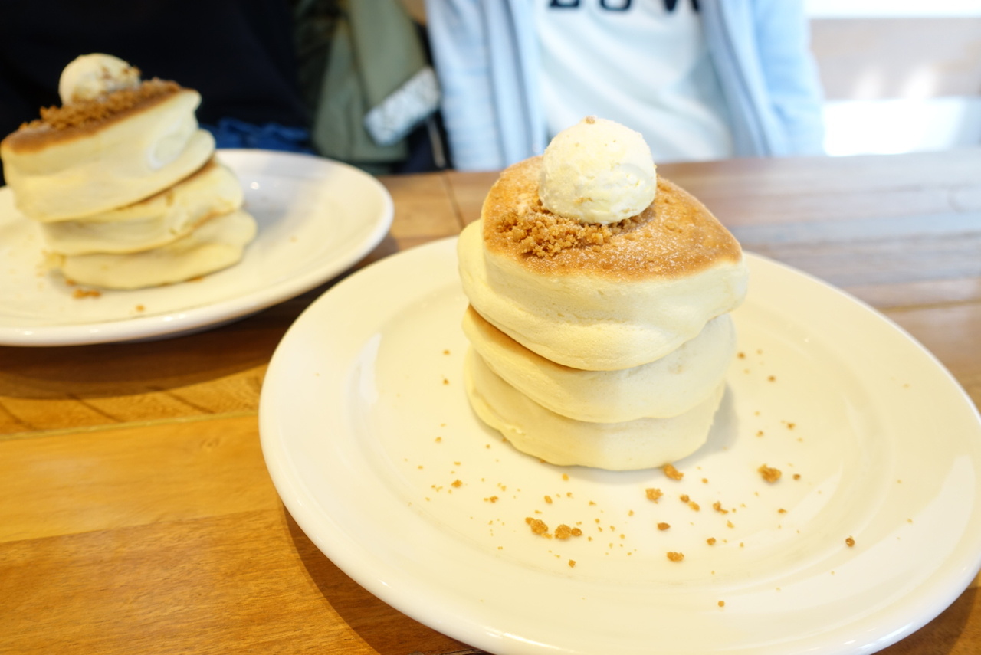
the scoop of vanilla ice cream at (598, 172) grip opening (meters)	0.04
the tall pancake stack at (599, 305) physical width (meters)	0.11
